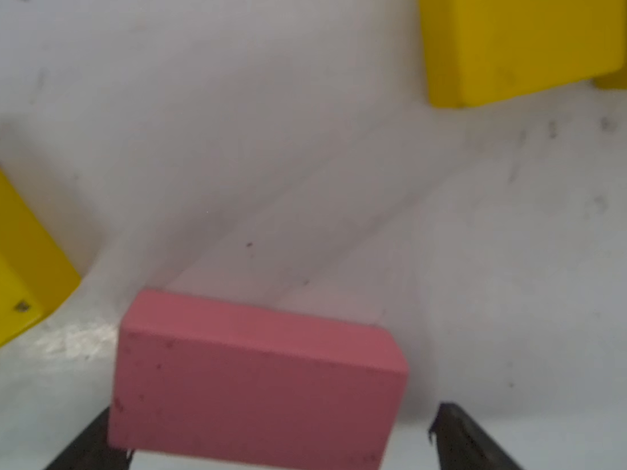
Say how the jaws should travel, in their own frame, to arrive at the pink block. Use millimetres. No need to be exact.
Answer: Left 7 millimetres / up 26 millimetres / back 10 millimetres
